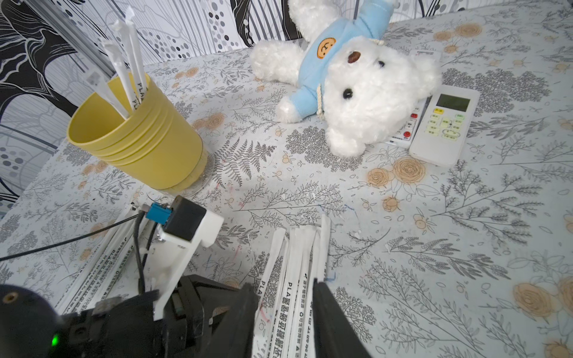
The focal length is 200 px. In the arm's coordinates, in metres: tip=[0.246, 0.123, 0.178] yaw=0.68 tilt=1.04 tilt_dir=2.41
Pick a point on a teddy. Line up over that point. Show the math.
Teddy: pixel (363, 85)
Going straight down, the gripper lands at: (321, 305)
Error right in the image: about 0.078 m
Error up in the image: about 0.208 m
Image right, in the arm's axes = (cos(yaw), sin(yaw)) = (cos(0.68), sin(0.68)) = (0.778, 0.629)
Image up, in the arm's axes = (-sin(yaw), cos(yaw)) = (-0.629, 0.778)
Move = error right * image right + error up * image up = 0.078 * (0.778, 0.629) + 0.208 * (-0.629, 0.778) = (-0.070, 0.211) m
Goal = tip + move = (0.246, 0.123) + (-0.070, 0.211) = (0.176, 0.334) m
Length of the move = sqrt((-0.070)^2 + 0.211^2) = 0.222 m
Lined up before moving (within 0.02 m)? 0.222 >= 0.02, so no
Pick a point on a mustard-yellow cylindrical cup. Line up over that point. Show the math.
Mustard-yellow cylindrical cup: pixel (152, 146)
Going straight down, the gripper lands at: (321, 305)
Error right in the image: about -0.183 m
Error up in the image: about 0.157 m
Image right, in the arm's axes = (cos(yaw), sin(yaw)) = (cos(0.68), sin(0.68)) = (0.778, 0.629)
Image up, in the arm's axes = (-sin(yaw), cos(yaw)) = (-0.629, 0.778)
Move = error right * image right + error up * image up = -0.183 * (0.778, 0.629) + 0.157 * (-0.629, 0.778) = (-0.241, 0.007) m
Goal = tip + move = (0.246, 0.123) + (-0.241, 0.007) = (0.005, 0.130) m
Length of the move = sqrt((-0.241)^2 + 0.007^2) = 0.241 m
Lined up before moving (within 0.02 m)? 0.241 >= 0.02, so no
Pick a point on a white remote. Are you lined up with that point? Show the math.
White remote: pixel (436, 146)
Going straight down, the gripper lands at: (321, 305)
Error right in the image: about 0.168 m
Error up in the image: about 0.170 m
Image right, in the arm's axes = (cos(yaw), sin(yaw)) = (cos(0.68), sin(0.68)) = (0.778, 0.629)
Image up, in the arm's axes = (-sin(yaw), cos(yaw)) = (-0.629, 0.778)
Move = error right * image right + error up * image up = 0.168 * (0.778, 0.629) + 0.170 * (-0.629, 0.778) = (0.024, 0.238) m
Goal = tip + move = (0.246, 0.123) + (0.024, 0.238) = (0.270, 0.361) m
Length of the move = sqrt(0.024^2 + 0.238^2) = 0.239 m
Lined up (within 0.02 m)? 0.239 >= 0.02, so no
